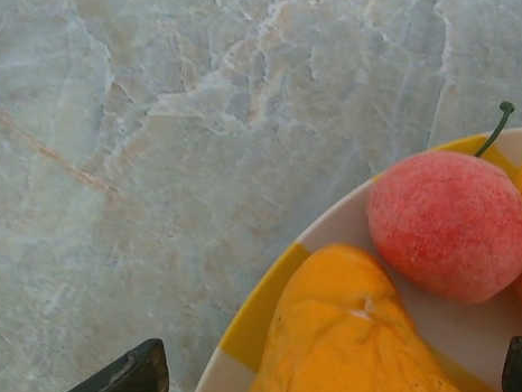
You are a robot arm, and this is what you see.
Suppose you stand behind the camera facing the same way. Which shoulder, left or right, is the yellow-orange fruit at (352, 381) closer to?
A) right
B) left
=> A
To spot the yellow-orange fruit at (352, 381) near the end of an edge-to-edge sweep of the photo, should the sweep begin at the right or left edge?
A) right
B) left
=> B
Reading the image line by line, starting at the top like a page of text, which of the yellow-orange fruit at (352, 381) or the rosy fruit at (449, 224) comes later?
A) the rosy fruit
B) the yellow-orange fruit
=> B
